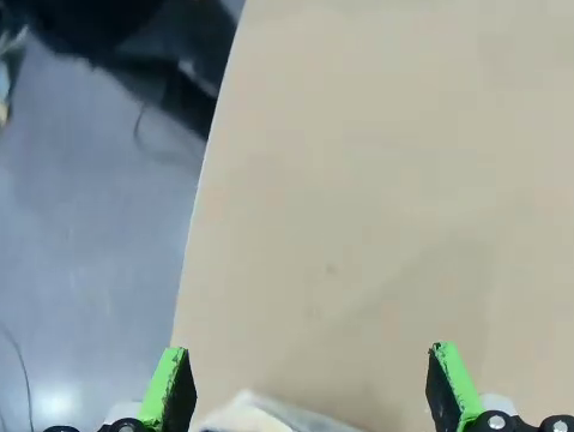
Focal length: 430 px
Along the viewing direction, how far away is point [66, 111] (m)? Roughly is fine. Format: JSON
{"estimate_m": 1.73}
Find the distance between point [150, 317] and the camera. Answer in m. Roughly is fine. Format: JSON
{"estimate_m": 1.47}
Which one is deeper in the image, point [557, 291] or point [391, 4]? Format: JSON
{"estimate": "point [391, 4]"}
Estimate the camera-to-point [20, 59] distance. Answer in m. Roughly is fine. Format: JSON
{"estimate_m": 1.91}
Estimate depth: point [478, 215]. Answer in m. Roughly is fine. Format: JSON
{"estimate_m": 0.47}
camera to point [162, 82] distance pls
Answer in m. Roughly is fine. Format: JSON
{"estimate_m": 1.09}
